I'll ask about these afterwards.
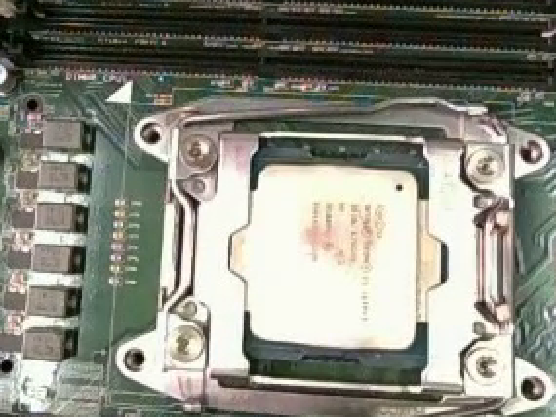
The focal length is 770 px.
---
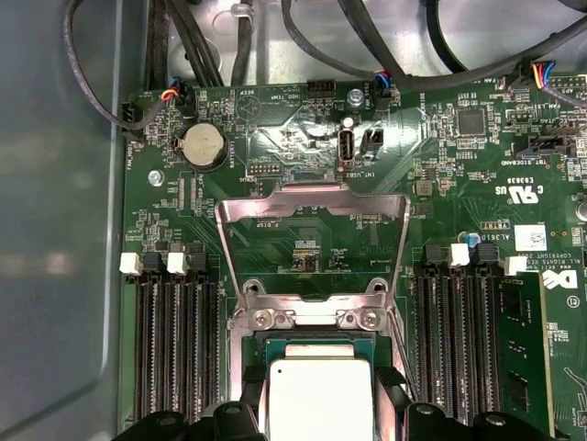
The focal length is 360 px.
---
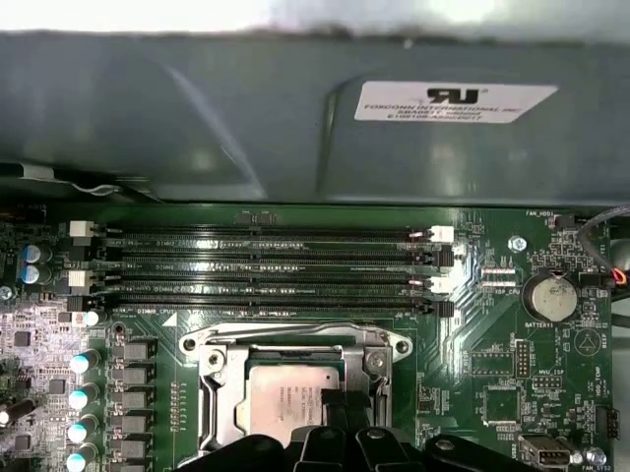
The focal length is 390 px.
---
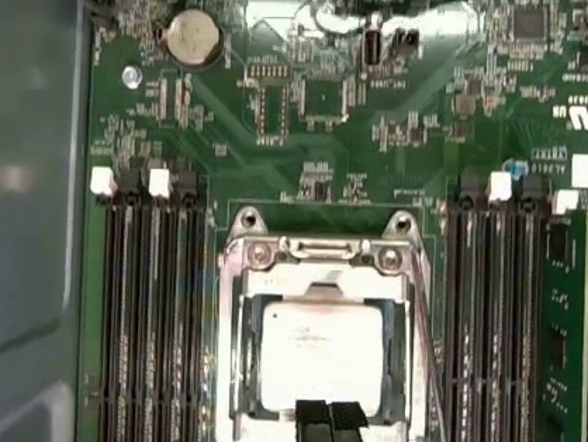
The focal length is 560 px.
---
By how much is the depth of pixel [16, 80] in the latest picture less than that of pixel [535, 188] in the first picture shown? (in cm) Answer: 3.2cm.
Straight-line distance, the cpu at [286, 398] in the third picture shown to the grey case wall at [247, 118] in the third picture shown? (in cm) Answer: 12.6cm.
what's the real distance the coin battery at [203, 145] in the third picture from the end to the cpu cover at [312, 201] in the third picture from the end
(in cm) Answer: 5.7cm.
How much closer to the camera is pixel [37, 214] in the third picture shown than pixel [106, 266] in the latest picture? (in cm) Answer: 3.0cm.
